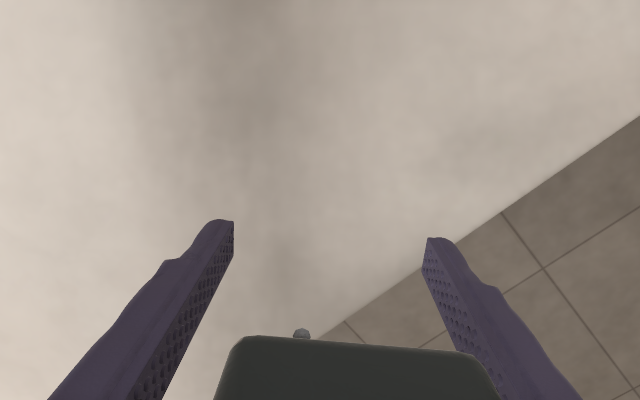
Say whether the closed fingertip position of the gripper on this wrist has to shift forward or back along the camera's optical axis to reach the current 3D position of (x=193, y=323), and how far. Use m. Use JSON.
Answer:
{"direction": "back", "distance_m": 0.052}

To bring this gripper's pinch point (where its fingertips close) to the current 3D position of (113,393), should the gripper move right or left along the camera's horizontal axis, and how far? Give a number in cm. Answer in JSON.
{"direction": "left", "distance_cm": 4.5}

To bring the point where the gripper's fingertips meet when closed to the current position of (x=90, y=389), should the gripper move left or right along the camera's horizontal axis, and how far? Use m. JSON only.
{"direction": "left", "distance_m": 0.049}

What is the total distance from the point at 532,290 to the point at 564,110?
117.3 cm

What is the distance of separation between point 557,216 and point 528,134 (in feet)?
3.53

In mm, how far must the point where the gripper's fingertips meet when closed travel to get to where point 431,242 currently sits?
42

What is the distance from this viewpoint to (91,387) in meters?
0.08

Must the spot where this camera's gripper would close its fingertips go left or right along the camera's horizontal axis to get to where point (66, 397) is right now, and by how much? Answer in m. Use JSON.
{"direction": "left", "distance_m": 0.052}

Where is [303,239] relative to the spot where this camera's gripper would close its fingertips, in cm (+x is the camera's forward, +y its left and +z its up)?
(11.3, 1.6, -0.8)

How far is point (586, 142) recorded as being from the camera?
0.25m

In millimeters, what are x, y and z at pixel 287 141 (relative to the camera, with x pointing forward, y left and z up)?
(258, 21, 39)

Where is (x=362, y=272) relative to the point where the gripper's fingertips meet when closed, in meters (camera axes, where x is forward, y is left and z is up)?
(0.120, -0.027, -0.033)

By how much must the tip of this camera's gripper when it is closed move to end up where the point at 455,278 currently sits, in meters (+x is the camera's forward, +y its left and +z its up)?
(-0.035, -0.042, -0.007)

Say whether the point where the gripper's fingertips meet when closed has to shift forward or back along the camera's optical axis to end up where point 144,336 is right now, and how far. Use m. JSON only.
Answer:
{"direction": "back", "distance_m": 0.075}

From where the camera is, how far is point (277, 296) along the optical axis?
295 mm

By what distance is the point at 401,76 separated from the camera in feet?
0.80

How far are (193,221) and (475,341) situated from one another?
216mm

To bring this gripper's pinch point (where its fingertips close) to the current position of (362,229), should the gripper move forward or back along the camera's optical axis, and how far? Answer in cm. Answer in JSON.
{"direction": "forward", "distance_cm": 10.9}

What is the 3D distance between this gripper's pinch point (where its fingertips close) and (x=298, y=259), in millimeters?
122

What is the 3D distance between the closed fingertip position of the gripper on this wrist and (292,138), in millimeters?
111
